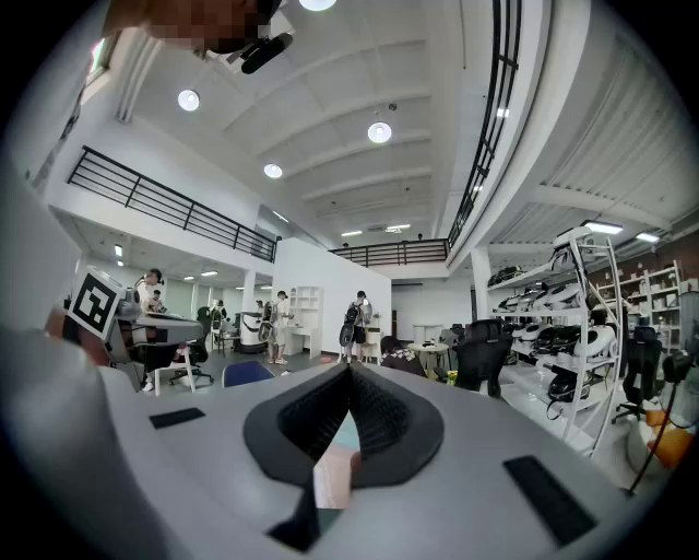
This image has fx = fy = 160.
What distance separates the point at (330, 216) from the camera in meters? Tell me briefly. Somewhere near 7.8 m.
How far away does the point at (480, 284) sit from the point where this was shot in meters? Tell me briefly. Roughly 2.5 m from the viewpoint.
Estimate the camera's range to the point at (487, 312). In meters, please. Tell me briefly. 2.3 m from the camera.
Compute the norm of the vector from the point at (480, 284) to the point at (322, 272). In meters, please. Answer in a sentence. I'd say 3.7 m.
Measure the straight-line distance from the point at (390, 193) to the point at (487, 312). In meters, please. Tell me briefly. Best guess: 5.8 m.
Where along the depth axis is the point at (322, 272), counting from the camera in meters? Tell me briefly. About 4.6 m.
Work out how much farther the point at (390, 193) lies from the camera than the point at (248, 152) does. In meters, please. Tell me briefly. Close to 2.1 m.
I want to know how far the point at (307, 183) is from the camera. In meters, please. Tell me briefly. Somewhere near 5.8 m.
